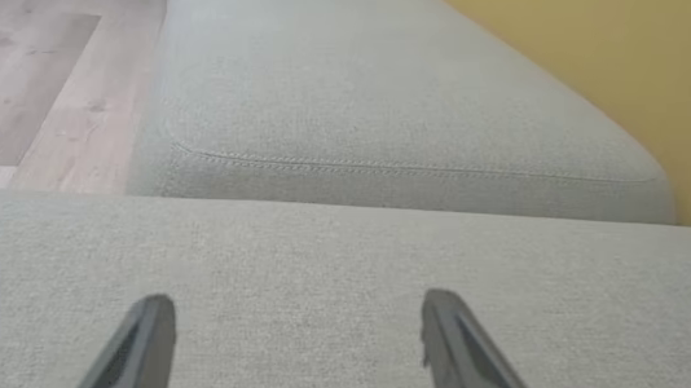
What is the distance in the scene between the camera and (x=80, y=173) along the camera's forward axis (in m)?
1.191

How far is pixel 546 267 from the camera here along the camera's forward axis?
0.381m

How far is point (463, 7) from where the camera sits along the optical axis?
1.372 metres

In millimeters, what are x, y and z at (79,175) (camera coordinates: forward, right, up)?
(1181, -508, 37)

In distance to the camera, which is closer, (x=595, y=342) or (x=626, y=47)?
(x=595, y=342)

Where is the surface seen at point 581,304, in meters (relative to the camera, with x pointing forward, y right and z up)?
(0.344, 0.126, -0.060)

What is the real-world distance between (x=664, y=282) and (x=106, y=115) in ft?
4.377

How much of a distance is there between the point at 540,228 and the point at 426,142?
0.677 feet

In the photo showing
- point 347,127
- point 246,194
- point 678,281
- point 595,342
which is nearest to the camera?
point 595,342

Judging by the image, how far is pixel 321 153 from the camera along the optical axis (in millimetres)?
588

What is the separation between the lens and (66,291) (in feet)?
0.972

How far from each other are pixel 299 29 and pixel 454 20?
340 millimetres

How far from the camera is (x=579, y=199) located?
0.642 metres

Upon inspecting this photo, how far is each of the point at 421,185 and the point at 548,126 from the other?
17.9 cm

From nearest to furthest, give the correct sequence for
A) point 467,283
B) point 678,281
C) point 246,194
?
point 467,283, point 678,281, point 246,194

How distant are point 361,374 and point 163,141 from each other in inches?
15.44

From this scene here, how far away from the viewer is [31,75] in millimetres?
1617

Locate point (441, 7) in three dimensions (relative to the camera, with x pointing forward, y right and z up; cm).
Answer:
(120.0, 17.3, 33.7)

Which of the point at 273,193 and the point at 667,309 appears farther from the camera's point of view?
the point at 273,193

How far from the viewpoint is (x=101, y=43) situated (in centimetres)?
195.4

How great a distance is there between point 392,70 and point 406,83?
0.123ft

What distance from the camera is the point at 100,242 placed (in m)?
0.343
